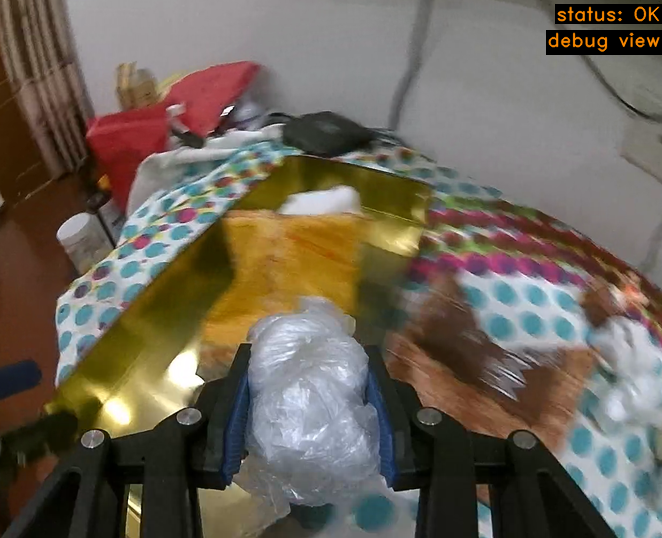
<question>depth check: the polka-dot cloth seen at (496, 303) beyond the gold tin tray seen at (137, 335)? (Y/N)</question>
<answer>Y.</answer>
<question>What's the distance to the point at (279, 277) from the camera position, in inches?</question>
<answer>8.6</answer>
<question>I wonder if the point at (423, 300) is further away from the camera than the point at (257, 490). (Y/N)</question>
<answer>Y.</answer>
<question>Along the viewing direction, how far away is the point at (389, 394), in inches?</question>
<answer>3.5</answer>
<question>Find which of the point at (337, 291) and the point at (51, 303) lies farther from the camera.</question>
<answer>point at (51, 303)</answer>
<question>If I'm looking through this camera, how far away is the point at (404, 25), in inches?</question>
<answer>13.0</answer>
